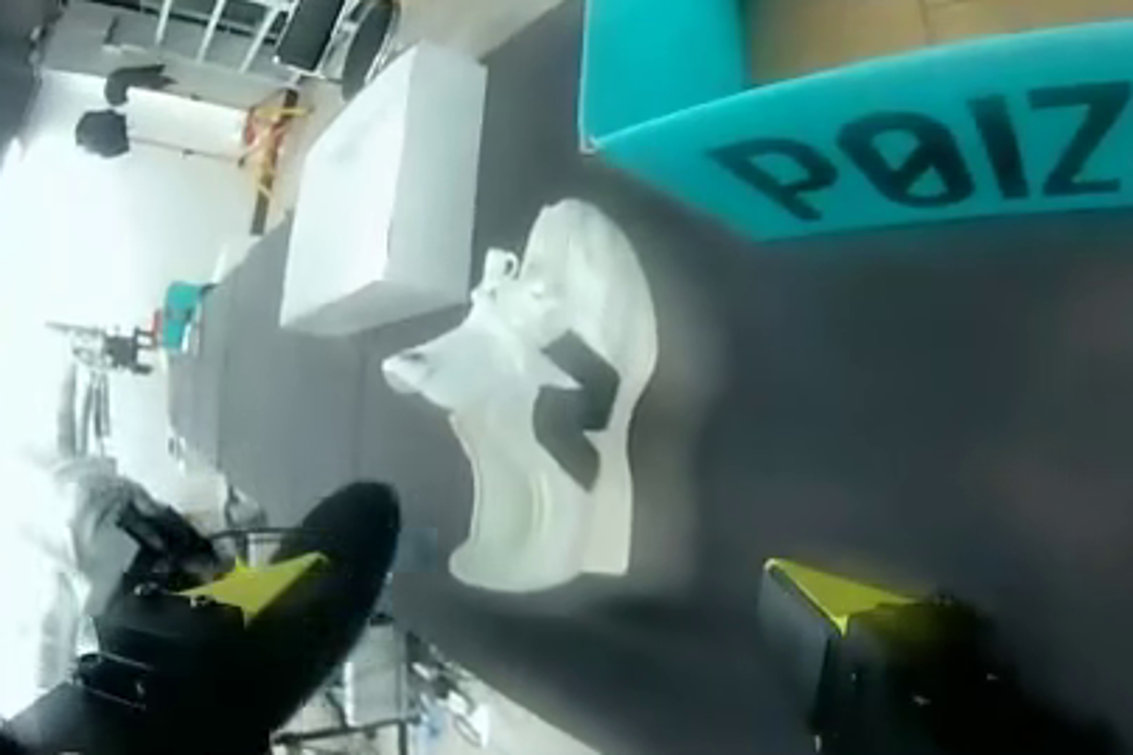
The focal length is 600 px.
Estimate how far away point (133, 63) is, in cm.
359.9
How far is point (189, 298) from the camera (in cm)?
267.1
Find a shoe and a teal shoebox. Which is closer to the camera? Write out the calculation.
Shoe: at (537, 383), depth ~ 38.5 cm
Teal shoebox: at (811, 164), depth ~ 23.5 cm
Compare the depths: 23.5 < 38.5
Answer: teal shoebox
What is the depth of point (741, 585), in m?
0.34
